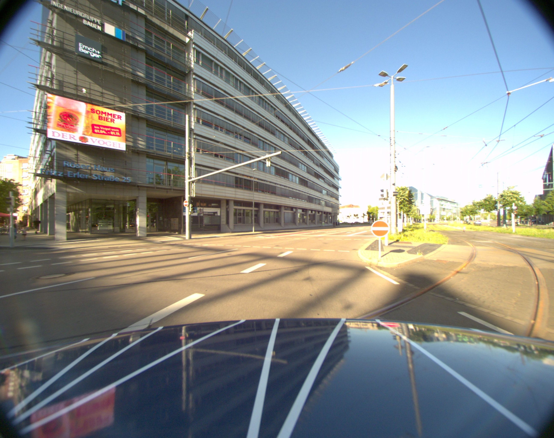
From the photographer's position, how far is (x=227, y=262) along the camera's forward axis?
25.2ft

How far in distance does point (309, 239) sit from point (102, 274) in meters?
13.7

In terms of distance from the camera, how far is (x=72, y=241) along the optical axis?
626 inches

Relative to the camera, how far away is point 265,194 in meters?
29.8

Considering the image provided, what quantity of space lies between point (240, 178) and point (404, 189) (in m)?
21.1

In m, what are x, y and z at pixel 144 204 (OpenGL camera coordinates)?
(-12.81, 1.64, -18.69)

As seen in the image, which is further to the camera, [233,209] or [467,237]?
[233,209]

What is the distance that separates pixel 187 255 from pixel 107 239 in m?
13.4

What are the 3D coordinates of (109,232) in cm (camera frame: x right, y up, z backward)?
(-1824, -120, -2104)

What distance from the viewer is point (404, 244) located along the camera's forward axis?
456 inches

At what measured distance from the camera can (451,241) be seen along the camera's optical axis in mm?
13324

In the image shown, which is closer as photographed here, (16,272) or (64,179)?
(16,272)

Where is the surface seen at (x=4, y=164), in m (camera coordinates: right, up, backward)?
(-87.45, 18.17, -62.11)

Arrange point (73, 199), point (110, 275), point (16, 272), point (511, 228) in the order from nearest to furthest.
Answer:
point (110, 275)
point (16, 272)
point (73, 199)
point (511, 228)

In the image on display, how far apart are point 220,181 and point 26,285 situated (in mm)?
19181

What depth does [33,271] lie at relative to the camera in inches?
259

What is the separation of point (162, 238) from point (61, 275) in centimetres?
1368

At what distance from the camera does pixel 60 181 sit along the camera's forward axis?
1532 cm

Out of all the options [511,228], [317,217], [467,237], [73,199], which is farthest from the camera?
[317,217]

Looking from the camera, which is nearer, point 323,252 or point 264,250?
point 323,252

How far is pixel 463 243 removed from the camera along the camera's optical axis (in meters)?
12.4

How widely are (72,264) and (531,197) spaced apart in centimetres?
8064

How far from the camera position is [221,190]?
23.3 meters
